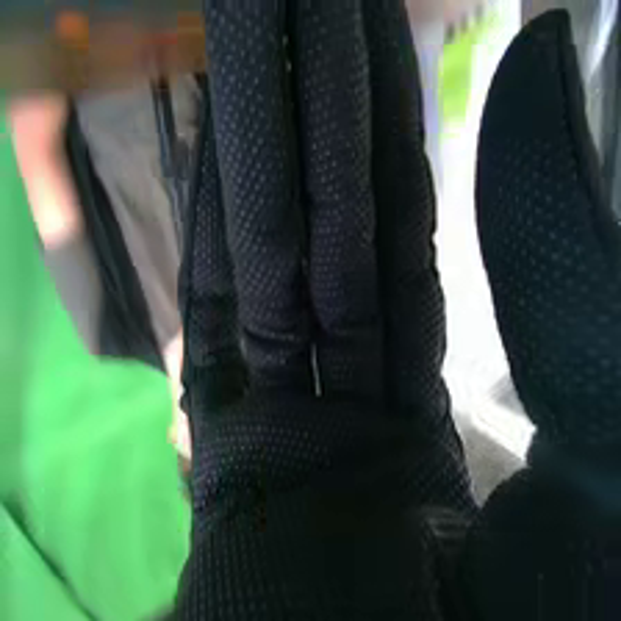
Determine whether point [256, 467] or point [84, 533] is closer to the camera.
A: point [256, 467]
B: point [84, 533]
A
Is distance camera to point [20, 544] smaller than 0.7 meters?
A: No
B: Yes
A
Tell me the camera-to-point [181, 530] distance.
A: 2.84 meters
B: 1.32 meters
B
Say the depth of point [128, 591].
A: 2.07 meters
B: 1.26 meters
B
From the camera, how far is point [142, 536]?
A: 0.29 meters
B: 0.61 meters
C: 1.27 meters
C
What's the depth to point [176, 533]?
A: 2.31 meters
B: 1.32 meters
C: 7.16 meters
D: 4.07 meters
B
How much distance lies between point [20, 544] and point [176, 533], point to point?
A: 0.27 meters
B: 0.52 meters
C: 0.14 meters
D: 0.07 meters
B
